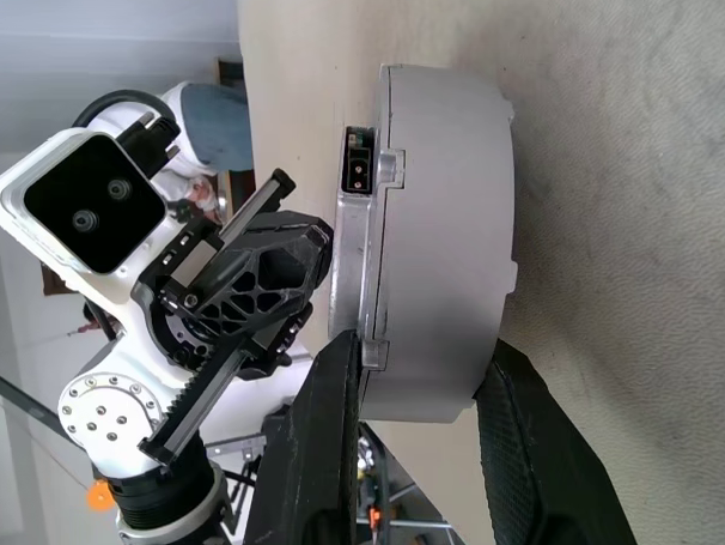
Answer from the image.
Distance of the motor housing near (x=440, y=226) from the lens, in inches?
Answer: roughly 3.2 in
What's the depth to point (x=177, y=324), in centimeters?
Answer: roughly 16.7 cm
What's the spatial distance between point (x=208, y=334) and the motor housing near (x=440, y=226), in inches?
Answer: roughly 4.4 in
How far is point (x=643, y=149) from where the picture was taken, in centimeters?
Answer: roughly 8.8 cm
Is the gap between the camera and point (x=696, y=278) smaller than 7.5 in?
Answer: yes
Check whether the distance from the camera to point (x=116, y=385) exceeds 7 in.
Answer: yes
